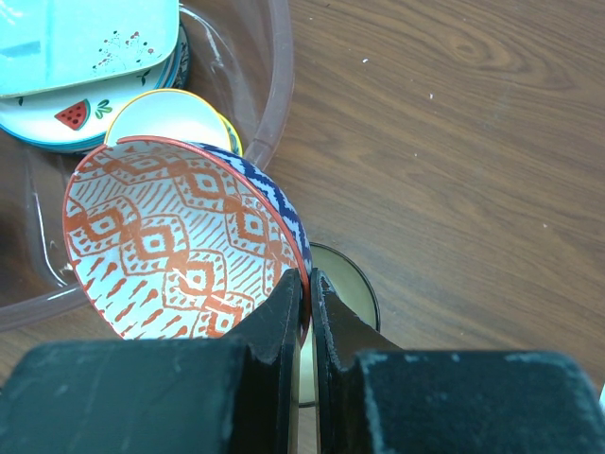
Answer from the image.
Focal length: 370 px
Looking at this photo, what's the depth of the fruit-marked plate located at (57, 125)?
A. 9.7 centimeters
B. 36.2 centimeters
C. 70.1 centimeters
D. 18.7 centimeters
B.
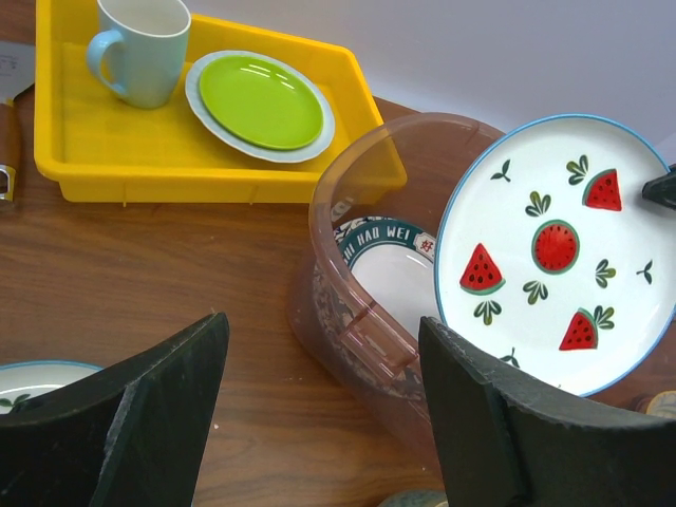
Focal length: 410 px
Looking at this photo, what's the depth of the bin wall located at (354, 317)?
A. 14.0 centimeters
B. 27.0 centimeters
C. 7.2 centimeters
B.
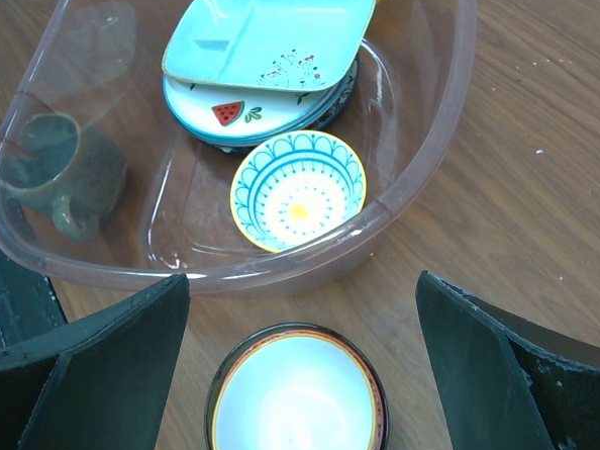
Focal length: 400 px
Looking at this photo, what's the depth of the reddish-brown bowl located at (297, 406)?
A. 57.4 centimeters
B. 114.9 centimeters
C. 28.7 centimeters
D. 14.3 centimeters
C.
